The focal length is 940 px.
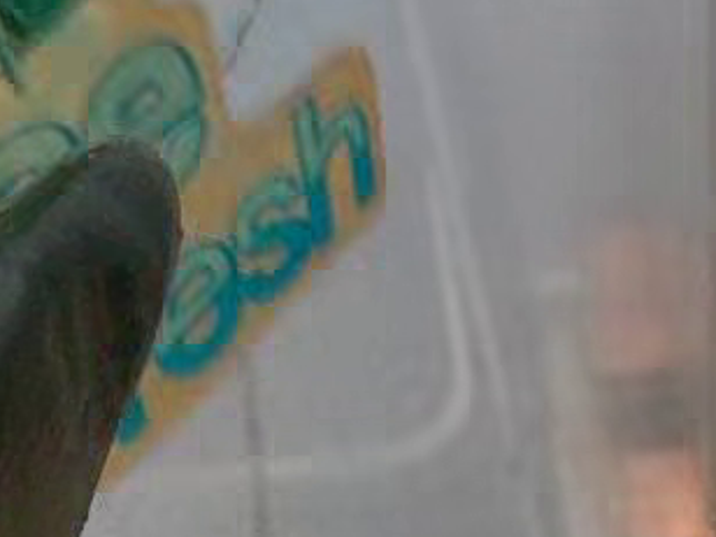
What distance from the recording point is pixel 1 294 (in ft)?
0.230

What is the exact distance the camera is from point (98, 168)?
9.0cm

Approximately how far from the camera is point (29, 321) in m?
0.071

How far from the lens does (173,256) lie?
101 mm

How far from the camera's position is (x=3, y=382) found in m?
0.067

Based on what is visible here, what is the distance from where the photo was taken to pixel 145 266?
93 millimetres
